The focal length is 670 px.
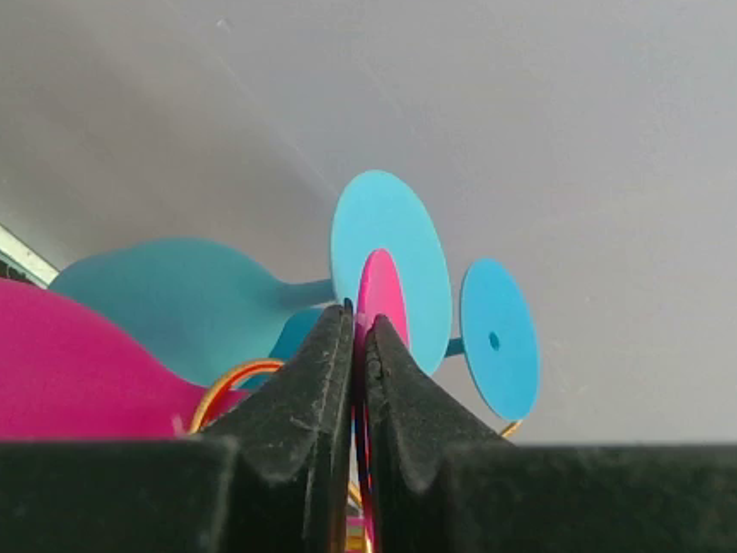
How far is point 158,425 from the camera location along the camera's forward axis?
0.167m

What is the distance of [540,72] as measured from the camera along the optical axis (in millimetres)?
326

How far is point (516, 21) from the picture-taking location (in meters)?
0.306

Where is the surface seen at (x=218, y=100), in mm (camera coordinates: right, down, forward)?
(-83, -98, 367)

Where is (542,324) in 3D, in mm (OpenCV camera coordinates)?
(128, 35, 497)

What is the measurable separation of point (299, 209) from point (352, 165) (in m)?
0.056

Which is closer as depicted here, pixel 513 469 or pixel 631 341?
pixel 513 469

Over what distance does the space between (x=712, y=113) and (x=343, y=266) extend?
0.229 m

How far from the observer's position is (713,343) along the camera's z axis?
481mm

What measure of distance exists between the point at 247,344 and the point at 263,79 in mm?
159

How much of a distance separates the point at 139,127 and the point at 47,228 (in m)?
0.141

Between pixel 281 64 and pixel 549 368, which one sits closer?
pixel 281 64

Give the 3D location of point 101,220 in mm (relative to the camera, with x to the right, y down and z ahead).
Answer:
(-186, -40, 465)

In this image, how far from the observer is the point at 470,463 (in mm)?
34

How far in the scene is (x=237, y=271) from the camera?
10.70 inches

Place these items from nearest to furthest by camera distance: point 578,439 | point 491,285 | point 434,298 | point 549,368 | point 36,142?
point 434,298
point 491,285
point 36,142
point 549,368
point 578,439

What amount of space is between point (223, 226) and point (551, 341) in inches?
10.10

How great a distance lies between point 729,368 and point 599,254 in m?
0.167

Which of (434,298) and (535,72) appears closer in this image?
(434,298)

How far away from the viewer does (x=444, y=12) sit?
1.010 ft

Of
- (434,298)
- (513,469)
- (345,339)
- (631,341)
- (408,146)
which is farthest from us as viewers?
(631,341)

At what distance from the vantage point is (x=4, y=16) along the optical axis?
34.1cm

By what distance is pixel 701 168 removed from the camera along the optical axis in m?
0.360
